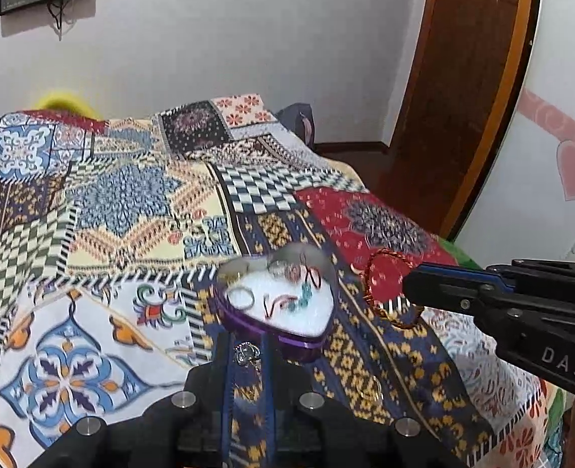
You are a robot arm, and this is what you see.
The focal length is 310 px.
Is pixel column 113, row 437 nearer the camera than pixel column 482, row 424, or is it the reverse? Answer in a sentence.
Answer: Of the two, pixel column 113, row 437 and pixel column 482, row 424, the one nearest the camera is pixel column 113, row 437.
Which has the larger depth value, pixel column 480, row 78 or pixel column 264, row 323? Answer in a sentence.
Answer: Comparing how far pixel column 480, row 78 and pixel column 264, row 323 are from the camera, the farther is pixel column 480, row 78.
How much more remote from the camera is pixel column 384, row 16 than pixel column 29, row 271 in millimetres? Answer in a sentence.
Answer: Pixel column 384, row 16 sits deeper in the scene than pixel column 29, row 271, by 1321 mm.
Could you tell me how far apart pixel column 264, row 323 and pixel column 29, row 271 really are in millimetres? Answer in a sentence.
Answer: Pixel column 264, row 323 and pixel column 29, row 271 are 212 mm apart.
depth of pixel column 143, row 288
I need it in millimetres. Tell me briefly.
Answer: Pixel column 143, row 288 sits 237 mm from the camera.
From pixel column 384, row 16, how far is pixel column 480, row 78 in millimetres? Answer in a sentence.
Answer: A string stretched from pixel column 384, row 16 to pixel column 480, row 78 would measure 680 mm.
